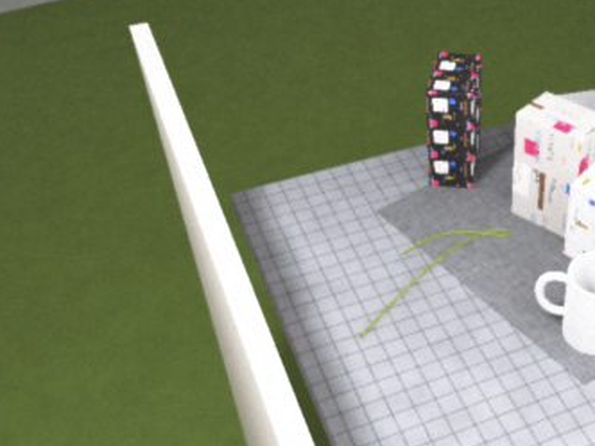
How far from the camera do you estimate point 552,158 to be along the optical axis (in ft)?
3.46

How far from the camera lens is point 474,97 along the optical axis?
1.14 m

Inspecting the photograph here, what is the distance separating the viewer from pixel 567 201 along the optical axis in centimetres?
107.4

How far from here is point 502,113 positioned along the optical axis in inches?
103.06

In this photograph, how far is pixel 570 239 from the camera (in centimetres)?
106.6

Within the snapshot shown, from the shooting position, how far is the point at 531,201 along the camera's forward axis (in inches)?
44.31

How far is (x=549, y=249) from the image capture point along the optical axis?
3.607ft

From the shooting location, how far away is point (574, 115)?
3.431ft
